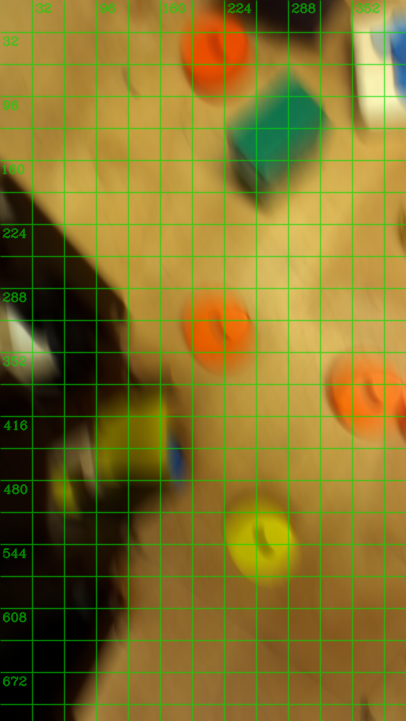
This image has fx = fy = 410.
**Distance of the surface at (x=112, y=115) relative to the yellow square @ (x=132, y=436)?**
18.9 centimetres.

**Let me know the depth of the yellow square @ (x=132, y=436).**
16.3 centimetres.

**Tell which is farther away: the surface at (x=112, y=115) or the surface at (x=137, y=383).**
The surface at (x=112, y=115).

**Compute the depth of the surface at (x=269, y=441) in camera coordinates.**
22.9 centimetres.

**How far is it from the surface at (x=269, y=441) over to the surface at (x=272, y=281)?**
8.8 centimetres.

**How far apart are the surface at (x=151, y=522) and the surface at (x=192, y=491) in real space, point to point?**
3.0 centimetres.

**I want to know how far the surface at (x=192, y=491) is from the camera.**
23.4 centimetres.

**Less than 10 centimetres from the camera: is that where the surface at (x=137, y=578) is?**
No.

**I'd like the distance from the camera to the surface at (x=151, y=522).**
23.8 centimetres.

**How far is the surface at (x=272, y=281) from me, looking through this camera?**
22.8 centimetres.

